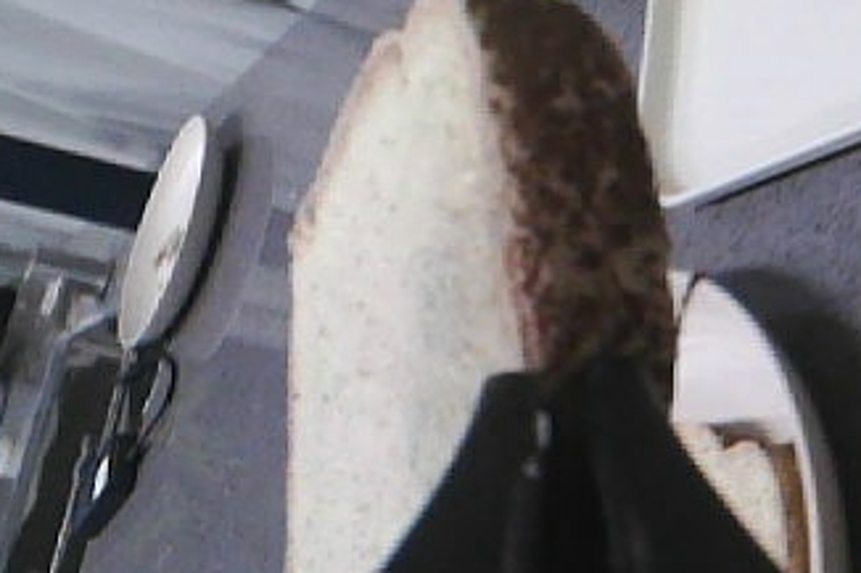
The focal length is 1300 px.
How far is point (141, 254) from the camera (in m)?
1.244
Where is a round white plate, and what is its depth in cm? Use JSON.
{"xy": [175, 231], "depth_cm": 117.3}
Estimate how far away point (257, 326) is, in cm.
90.5
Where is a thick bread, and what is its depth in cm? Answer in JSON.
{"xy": [482, 225], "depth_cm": 12.5}
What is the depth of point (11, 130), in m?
1.433
